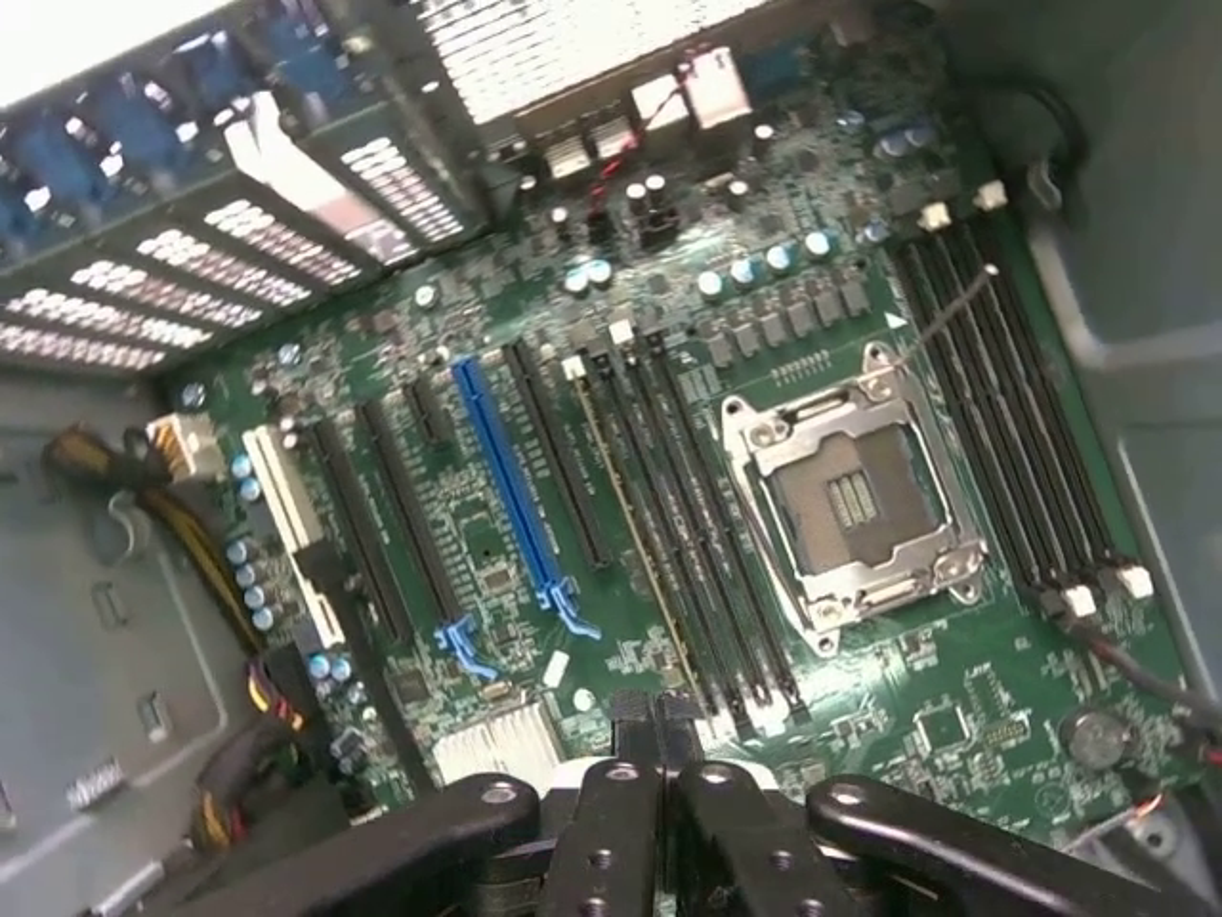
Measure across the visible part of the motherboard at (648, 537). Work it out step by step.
True size: about 30.7 cm
Edges: (308, 662), (1073, 382)
Apparent size = sqrt((1073 - 308)^2 + (662 - 382)^2) = 815 px
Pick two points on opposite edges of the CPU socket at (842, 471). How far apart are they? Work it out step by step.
True size: about 8.4 cm
Edges: (813, 394), (894, 609)
Apparent size = sqrt((894 - 813)^2 + (609 - 394)^2) = 230 px
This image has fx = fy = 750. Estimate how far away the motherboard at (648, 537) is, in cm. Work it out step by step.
Distance from the camera = focal length * true size / apparent size = 750 * 30.7 / 815 = 28.3 cm
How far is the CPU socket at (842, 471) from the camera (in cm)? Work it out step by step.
Distance from the camera = focal length * true size / apparent size = 750 * 8.4 / 230 = 27.4 cm
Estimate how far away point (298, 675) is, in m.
0.286
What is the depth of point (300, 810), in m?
0.251
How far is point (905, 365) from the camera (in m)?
0.273
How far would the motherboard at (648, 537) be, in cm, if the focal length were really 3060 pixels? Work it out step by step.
Distance from the camera = focal length * true size / apparent size = 3060 * 30.7 / 815 = 115.3 cm
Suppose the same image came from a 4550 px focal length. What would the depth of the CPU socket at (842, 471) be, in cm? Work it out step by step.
Distance from the camera = focal length * true size / apparent size = 4550 * 8.4 / 230 = 166.2 cm
